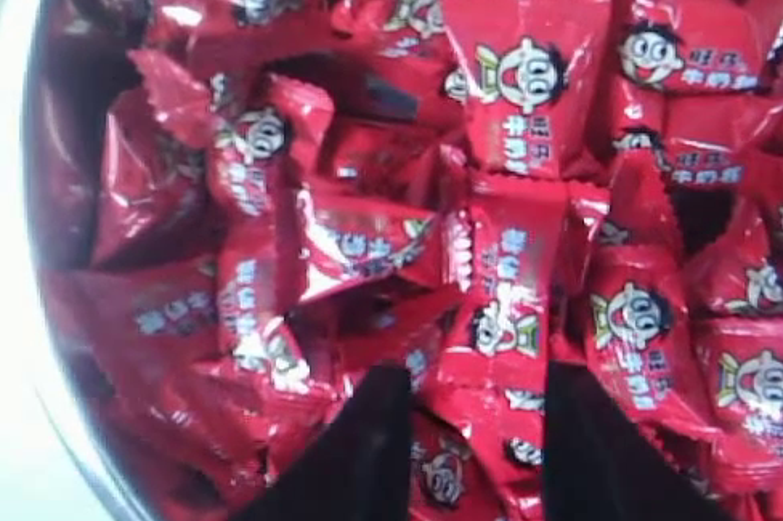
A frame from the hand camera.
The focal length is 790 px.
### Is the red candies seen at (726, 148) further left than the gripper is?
no

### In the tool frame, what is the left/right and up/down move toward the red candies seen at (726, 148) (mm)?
right by 48 millimeters, up by 30 millimeters

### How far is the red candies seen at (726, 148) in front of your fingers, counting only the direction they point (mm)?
45 millimeters

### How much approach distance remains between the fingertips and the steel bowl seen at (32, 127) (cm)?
4.3 centimeters

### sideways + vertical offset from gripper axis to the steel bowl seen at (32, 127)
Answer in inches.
left by 3.2 inches, up by 1.4 inches

